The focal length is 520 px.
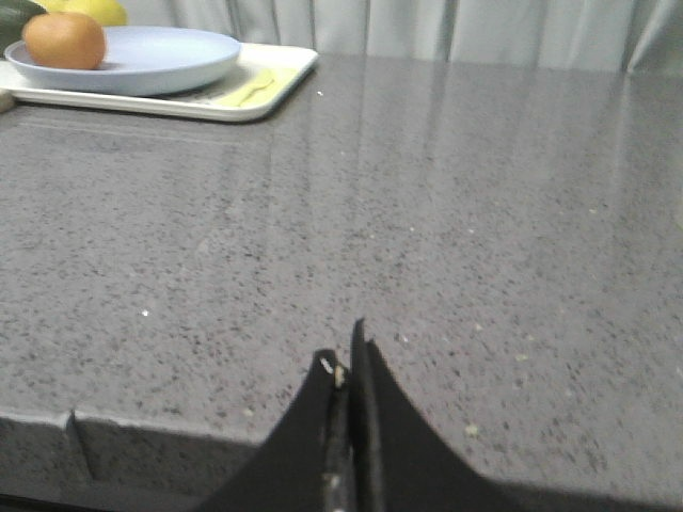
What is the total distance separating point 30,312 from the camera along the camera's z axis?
23.3 cm

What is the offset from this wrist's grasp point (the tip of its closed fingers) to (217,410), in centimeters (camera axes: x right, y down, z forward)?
(-4.6, 2.8, 7.3)

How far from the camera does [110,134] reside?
1.382 feet

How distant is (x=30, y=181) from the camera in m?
0.345

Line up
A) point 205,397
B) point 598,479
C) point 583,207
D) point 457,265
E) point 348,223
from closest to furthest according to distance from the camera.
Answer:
1. point 598,479
2. point 205,397
3. point 457,265
4. point 348,223
5. point 583,207

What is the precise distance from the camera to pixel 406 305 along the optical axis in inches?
9.66

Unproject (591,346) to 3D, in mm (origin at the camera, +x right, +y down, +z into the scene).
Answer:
(108, 44, 225)

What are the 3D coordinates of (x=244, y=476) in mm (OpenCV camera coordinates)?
(-12, 30, 69)

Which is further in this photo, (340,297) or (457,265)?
(457,265)

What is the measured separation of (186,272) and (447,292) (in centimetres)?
12.9

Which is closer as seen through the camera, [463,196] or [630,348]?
[630,348]

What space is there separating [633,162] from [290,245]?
0.943ft

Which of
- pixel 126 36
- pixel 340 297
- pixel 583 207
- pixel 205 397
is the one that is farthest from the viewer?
pixel 126 36

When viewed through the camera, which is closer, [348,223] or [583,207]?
[348,223]

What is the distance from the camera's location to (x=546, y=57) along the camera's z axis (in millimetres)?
689

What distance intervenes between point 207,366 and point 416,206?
176mm

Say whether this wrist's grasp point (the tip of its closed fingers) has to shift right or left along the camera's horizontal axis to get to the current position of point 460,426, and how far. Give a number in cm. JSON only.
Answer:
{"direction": "right", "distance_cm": 4.0}

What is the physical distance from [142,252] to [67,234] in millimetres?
48

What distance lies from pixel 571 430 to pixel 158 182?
279mm

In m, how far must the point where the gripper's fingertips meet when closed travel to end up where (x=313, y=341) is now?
0.107

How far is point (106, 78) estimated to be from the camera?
45.4 centimetres

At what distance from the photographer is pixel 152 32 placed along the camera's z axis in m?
0.650

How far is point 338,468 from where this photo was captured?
0.253 feet

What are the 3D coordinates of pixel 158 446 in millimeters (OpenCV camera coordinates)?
(-63, 72, 187)

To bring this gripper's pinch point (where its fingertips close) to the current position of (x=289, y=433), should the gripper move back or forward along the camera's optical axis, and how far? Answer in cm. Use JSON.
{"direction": "back", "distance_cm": 3.7}

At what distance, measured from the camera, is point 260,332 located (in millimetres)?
226

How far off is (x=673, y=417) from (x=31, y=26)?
0.589m
